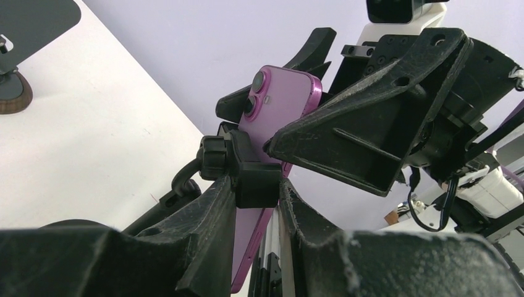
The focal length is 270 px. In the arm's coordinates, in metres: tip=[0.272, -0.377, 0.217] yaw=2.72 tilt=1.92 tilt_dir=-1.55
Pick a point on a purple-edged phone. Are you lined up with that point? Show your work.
Purple-edged phone: pixel (286, 89)
Where the gripper would land if lowered straight down: (257, 181)
Gap right in the picture: about -0.025 m, after correcting for the viewing angle (in raw pixels, the point is right of the landing spot)
Gap up in the picture: about 0.027 m
Picture right, in the arm's axes = (cos(yaw), sin(yaw)) = (cos(2.72), sin(2.72)) = (-0.912, 0.409)
Picture up, in the arm's axes = (-sin(yaw), cos(yaw)) = (-0.409, -0.912)
Move = gap right * picture right + gap up * picture up = -0.025 * (-0.912, 0.409) + 0.027 * (-0.409, -0.912) = (0.012, -0.035) m
Target = tip + move = (0.272, -0.377) + (0.012, -0.035) = (0.284, -0.412) m
Distance to move = sqrt(0.012^2 + (-0.035)^2) = 0.037 m
Lined up (within 0.02 m)? 0.037 >= 0.02, so no
